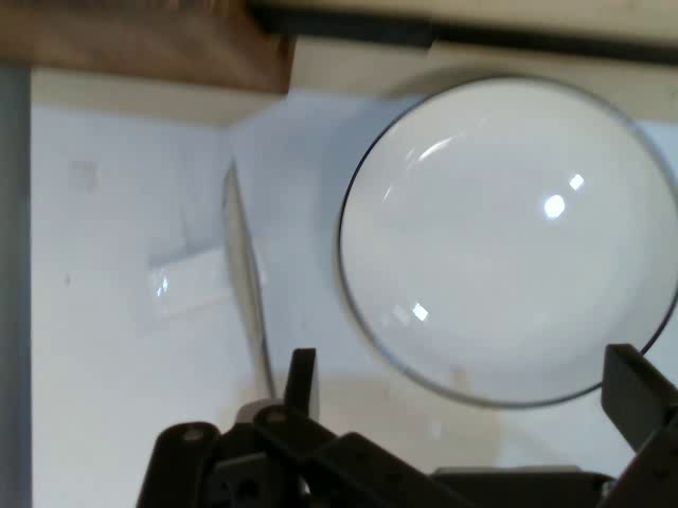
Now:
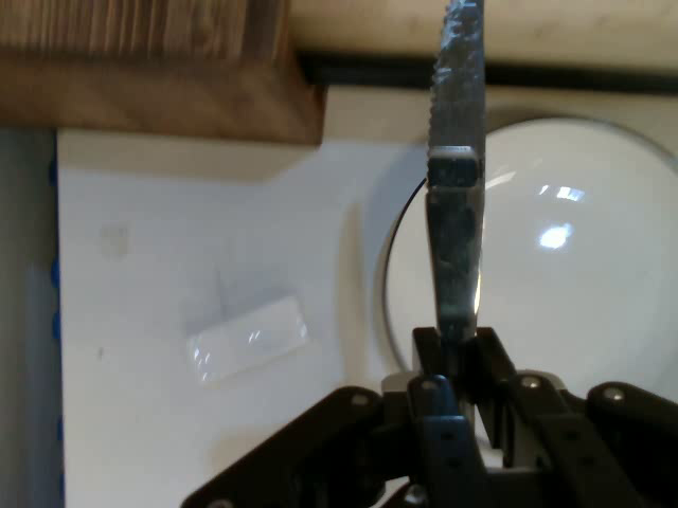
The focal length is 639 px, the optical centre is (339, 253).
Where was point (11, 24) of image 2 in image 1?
out of view
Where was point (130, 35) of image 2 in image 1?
out of view
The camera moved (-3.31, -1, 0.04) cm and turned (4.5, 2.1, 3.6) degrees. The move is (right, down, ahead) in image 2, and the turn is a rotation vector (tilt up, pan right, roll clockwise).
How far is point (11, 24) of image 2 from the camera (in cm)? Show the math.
In image 1: out of view, so can't triangulate
Depth by eye ≈ 27.9 cm
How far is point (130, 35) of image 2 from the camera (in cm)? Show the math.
In image 1: out of view, so can't triangulate
Depth by eye ≈ 27.3 cm
